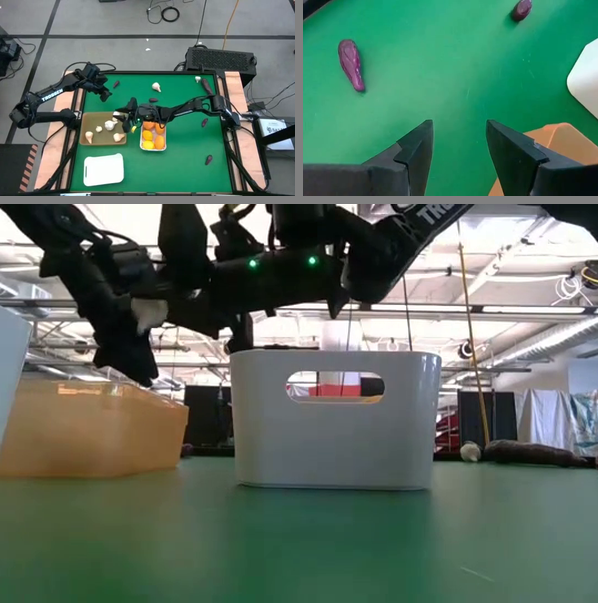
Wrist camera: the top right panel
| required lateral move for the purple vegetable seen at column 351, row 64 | Left. |
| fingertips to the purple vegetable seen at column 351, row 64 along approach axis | 9.8 centimetres. |
